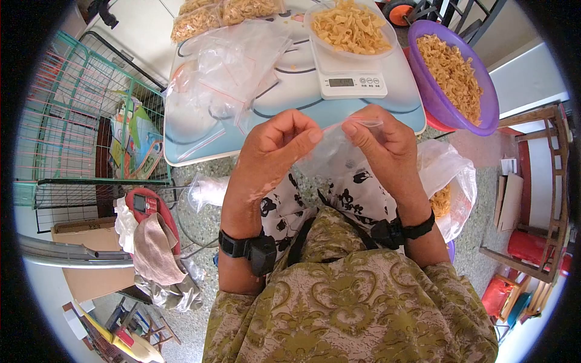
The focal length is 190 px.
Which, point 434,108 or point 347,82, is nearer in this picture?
point 347,82

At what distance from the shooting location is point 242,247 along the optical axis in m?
0.246

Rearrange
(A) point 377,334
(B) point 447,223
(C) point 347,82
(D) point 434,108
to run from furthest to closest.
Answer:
(B) point 447,223
(D) point 434,108
(C) point 347,82
(A) point 377,334

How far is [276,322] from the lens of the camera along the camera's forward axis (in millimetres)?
173

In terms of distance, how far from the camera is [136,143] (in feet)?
2.722

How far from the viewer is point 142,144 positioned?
80.1 centimetres

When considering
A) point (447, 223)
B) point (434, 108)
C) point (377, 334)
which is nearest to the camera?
point (377, 334)

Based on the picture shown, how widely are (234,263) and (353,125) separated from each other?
252 millimetres

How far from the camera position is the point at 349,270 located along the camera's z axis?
0.802 feet

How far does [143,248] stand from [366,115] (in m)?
0.639

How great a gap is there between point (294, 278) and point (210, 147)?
273 millimetres

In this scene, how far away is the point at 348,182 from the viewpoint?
406mm

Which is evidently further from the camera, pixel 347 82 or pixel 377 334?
pixel 347 82

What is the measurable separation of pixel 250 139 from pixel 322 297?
0.218m

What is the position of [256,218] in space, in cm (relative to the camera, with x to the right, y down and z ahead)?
(-5.7, 5.1, 25.2)

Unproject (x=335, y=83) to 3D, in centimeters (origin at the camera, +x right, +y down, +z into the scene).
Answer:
(6.9, -18.5, 31.0)

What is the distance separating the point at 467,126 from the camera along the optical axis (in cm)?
28.5

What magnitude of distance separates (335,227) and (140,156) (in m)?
1.183

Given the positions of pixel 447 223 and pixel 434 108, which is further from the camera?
pixel 447 223

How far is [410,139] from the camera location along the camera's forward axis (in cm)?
17.7

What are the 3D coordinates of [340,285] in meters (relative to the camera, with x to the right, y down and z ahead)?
(0.060, 0.147, 0.230)

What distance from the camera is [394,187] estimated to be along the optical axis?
0.203 m

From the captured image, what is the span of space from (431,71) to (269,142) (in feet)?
1.559
